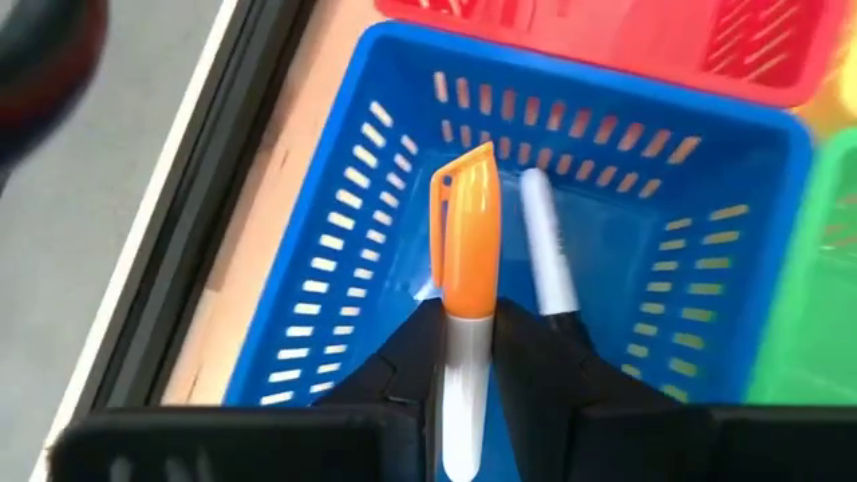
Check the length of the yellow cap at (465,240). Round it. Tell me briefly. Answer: My estimate is 0.04 m.
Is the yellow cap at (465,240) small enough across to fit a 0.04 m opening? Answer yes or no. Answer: Yes.
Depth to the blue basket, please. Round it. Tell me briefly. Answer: 0.12 m from the camera.
